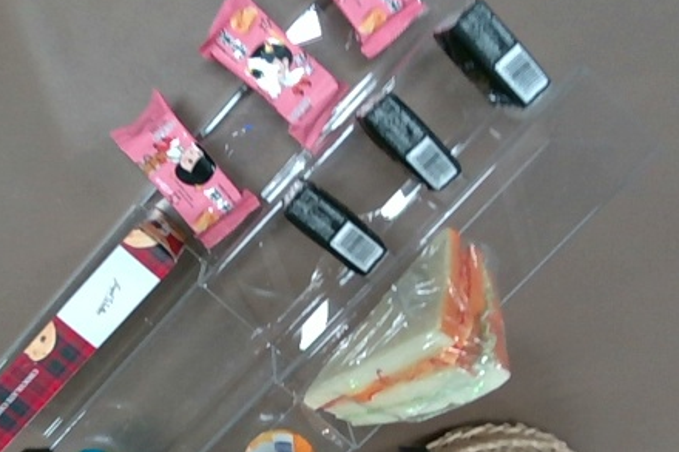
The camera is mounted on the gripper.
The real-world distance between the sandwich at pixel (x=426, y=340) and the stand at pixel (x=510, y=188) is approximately 0.290m.
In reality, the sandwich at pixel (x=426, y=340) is 0.119m wide.
